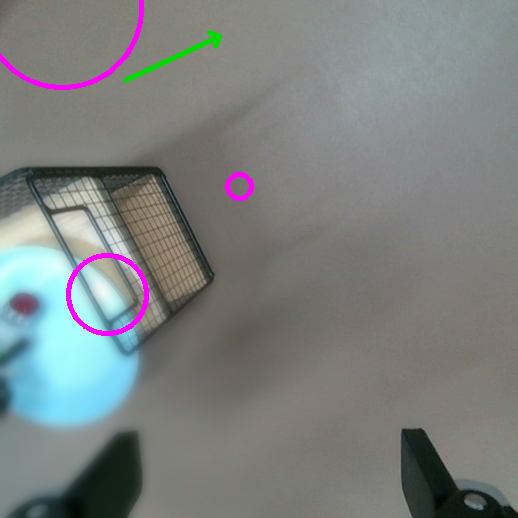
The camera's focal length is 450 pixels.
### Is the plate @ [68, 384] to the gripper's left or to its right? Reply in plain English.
Confirmed: left.

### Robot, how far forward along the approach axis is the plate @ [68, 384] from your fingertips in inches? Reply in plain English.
11.3 in forward.

